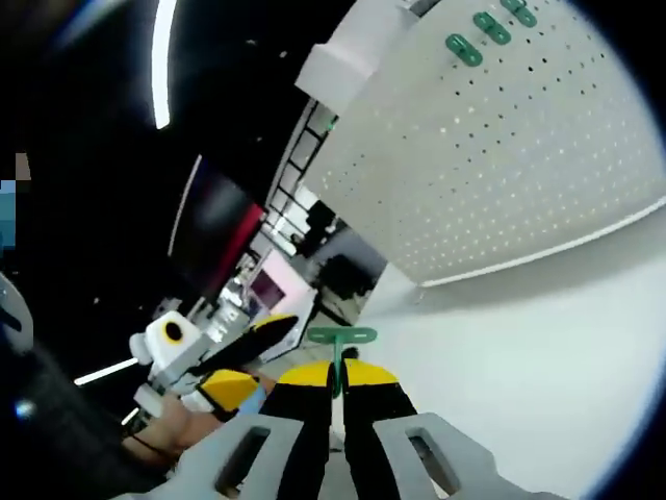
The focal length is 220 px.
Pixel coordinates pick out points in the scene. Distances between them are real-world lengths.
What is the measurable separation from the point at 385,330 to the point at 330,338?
1.361 ft

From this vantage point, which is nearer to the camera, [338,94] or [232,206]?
[232,206]

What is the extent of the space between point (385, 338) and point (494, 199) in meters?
0.377

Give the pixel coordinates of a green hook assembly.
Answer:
(338, 341)

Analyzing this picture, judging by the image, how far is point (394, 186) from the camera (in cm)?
33.7

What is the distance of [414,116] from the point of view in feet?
0.746

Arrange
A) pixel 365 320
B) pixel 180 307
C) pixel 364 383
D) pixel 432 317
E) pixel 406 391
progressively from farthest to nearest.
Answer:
pixel 180 307 → pixel 365 320 → pixel 432 317 → pixel 406 391 → pixel 364 383

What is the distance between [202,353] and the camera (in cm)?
19.9

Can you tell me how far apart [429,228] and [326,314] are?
731mm

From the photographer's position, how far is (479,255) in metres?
0.338

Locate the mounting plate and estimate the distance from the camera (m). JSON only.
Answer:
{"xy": [500, 156], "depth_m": 0.199}

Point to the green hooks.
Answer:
(492, 29)

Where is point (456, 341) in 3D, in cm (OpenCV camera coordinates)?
(19.9, 13.9, 31.2)

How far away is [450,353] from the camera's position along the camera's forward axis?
0.303 metres

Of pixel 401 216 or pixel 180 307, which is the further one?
pixel 180 307

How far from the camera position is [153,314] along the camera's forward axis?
12.175ft

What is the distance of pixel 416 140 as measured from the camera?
253 mm

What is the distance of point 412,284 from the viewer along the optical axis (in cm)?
55.1

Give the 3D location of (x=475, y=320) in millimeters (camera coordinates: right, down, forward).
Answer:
(230, 104, 306)

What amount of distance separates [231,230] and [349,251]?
82.05 inches
